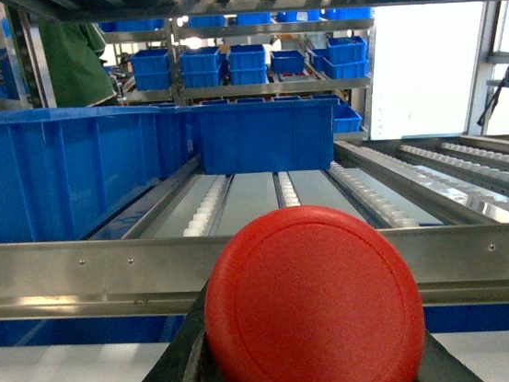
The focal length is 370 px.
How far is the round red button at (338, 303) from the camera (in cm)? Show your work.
Real size ~ 4.0 cm
Edges: (204, 303), (422, 303)
Size in the image = 422 - 204 = 218 px
Distance from the camera = focal length * real size / size in the image = 370 * 4.0 / 218 = 6.8 cm
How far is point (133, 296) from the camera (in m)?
0.437
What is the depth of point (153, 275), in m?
0.423
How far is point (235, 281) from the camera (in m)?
0.066
